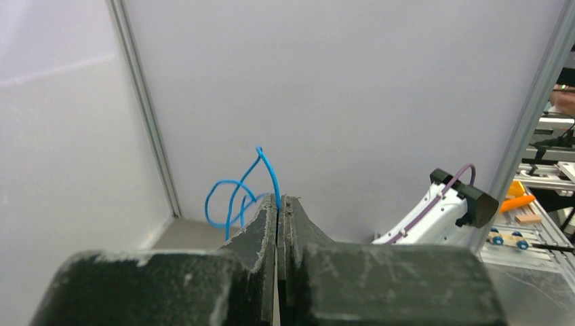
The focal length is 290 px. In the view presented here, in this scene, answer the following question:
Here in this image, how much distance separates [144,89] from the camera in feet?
2.91

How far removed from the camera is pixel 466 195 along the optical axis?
1.668 feet

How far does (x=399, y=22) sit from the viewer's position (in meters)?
0.66

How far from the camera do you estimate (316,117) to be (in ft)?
2.67

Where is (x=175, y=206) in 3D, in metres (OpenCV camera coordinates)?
(-0.419, 0.162, 1.099)

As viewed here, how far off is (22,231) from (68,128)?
24.2 cm

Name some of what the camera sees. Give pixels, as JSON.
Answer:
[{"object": "blue cable", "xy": [234, 197]}]

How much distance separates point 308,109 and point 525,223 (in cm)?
85.3

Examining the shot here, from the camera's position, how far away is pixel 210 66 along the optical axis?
31.99 inches

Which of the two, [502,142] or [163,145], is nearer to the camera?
[502,142]

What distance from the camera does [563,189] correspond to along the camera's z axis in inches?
43.31

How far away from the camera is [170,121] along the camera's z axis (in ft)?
3.05

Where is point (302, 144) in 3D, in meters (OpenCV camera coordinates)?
(0.043, -0.057, 0.865)

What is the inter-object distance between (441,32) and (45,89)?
879 millimetres

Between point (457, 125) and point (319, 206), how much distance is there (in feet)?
1.51

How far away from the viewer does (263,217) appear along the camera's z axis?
109mm

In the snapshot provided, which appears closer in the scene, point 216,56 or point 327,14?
point 327,14

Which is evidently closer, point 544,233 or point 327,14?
point 327,14
